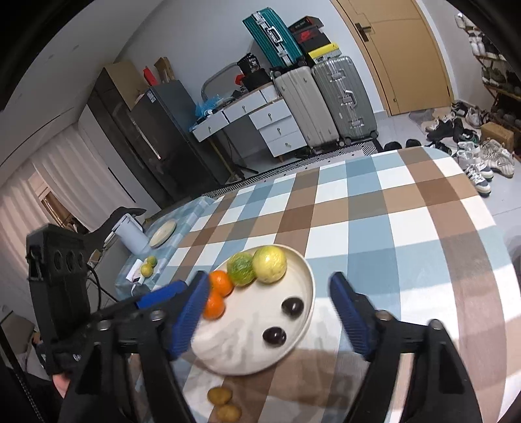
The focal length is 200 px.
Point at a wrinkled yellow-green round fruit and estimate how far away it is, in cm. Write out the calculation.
Location: (270, 263)
Opposite edges: (265, 246), (274, 282)
Apparent size = √((274 − 265)² + (282 − 246)²) = 37 px
True size ≈ 5.2 cm
Distance from the camera = focal length × true size ÷ apparent size = 200 × 5.2 ÷ 37 = 28.1 cm
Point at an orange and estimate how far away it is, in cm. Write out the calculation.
Location: (219, 281)
Opposite edges: (214, 270), (227, 295)
Apparent size = √((227 − 214)² + (295 − 270)²) = 28 px
True size ≈ 4.3 cm
Distance from the camera = focal length × true size ÷ apparent size = 200 × 4.3 ÷ 28 = 30.7 cm
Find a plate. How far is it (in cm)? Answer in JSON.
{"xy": [230, 346], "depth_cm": 23.2}
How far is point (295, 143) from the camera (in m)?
1.828
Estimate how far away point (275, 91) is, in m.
1.486
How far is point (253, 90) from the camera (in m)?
1.535
